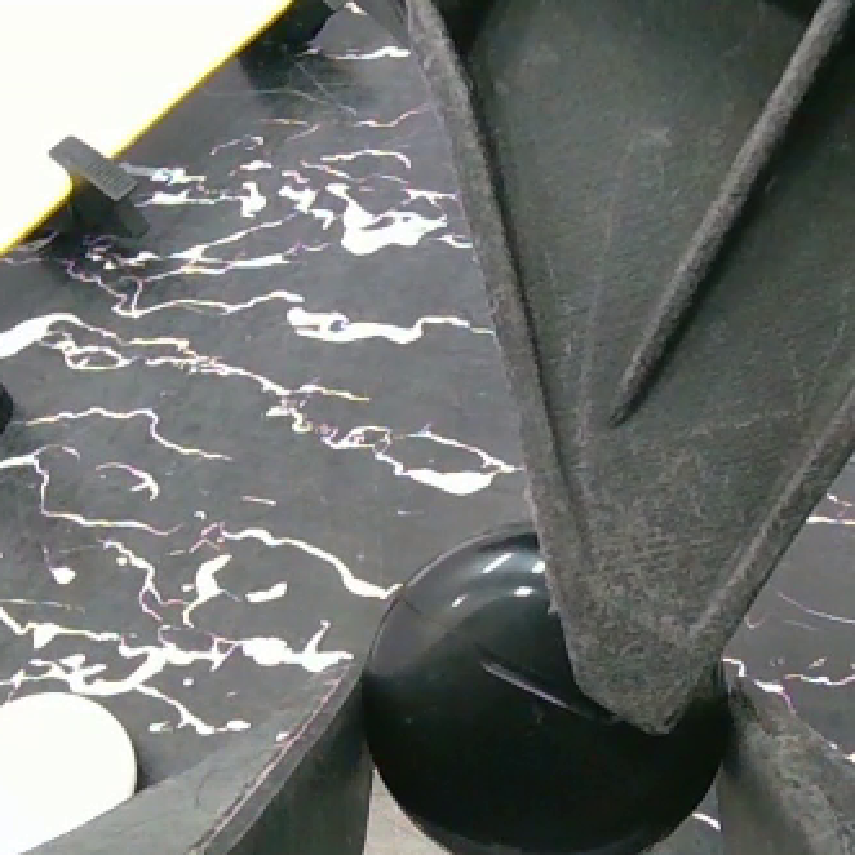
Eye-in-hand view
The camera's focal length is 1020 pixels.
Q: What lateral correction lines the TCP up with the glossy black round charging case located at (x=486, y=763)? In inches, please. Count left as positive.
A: +0.3
